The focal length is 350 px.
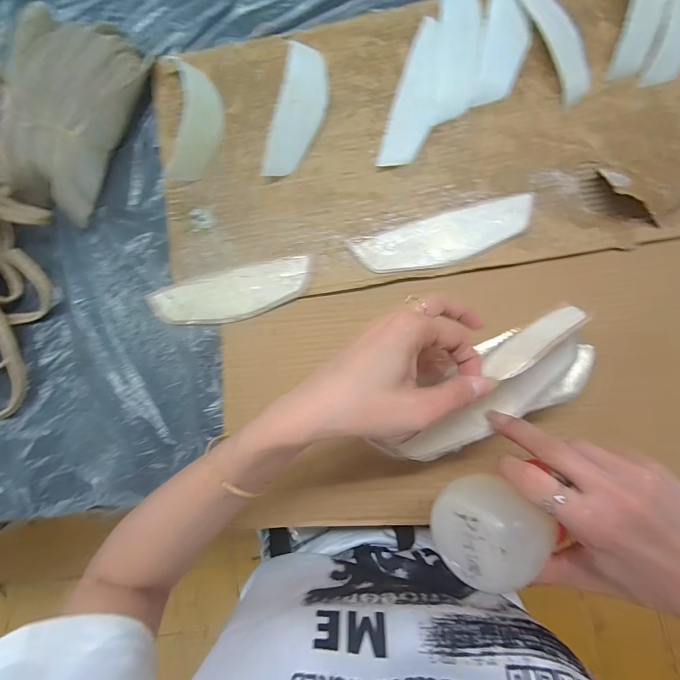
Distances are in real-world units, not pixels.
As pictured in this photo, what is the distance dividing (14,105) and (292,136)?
0.268m

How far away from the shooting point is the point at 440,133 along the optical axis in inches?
13.88

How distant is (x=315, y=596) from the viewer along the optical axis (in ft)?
0.794

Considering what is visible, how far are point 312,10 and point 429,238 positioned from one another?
0.286 metres

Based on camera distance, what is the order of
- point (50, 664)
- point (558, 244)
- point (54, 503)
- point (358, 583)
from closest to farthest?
1. point (50, 664)
2. point (358, 583)
3. point (558, 244)
4. point (54, 503)

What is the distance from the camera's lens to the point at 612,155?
0.336 meters

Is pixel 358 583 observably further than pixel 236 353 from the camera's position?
No

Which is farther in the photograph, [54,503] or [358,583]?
[54,503]

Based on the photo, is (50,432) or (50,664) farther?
(50,432)

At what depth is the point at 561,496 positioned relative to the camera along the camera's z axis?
202mm

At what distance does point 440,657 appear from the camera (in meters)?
0.200

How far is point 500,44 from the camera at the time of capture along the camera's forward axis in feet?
1.125

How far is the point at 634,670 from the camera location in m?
0.891

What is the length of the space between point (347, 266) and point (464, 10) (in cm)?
27.7

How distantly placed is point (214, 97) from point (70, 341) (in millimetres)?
297

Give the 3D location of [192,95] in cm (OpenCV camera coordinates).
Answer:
(-13.9, -23.1, 33.5)

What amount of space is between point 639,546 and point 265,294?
326mm

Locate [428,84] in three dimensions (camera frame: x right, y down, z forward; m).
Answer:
(0.086, -0.247, 0.343)

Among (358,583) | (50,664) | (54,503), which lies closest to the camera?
(50,664)

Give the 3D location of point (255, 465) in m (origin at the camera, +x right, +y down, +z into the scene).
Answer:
(-0.052, 0.077, 0.217)

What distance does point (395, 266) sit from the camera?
348 mm

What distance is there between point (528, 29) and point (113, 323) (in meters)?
0.510

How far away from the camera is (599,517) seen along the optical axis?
19.5 centimetres
